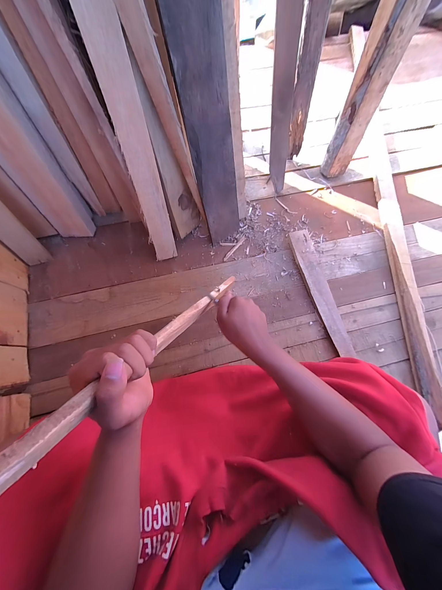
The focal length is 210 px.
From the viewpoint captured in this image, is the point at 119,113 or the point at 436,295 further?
the point at 436,295

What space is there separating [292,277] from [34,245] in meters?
0.695

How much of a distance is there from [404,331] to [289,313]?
0.306 metres

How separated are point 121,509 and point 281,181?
31.86 inches

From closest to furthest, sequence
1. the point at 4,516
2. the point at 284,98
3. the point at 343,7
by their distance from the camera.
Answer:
the point at 4,516
the point at 284,98
the point at 343,7

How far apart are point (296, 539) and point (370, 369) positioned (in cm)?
30.4

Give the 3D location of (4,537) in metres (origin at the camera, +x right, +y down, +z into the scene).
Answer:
(-0.260, 0.290, 0.258)

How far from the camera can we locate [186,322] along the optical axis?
13.58 inches

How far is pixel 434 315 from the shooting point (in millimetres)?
608

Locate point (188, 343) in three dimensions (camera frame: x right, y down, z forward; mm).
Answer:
(-81, 122, 545)

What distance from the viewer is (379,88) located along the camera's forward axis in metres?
0.536

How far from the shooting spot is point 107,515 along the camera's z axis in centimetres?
24.0

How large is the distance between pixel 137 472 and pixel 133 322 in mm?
345

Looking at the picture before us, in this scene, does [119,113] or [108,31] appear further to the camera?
[119,113]

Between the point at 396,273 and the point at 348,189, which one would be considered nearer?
the point at 396,273

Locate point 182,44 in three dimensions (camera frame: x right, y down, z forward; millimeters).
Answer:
(-57, -376, 324)

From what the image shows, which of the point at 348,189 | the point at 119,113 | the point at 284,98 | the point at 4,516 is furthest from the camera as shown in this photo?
the point at 348,189

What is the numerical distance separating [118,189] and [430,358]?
2.959 feet

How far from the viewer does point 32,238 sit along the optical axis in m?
0.543

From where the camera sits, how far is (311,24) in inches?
20.58

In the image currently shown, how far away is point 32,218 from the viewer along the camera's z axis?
567 mm

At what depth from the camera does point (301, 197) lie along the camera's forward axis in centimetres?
72.0

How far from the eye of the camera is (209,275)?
23.91 inches
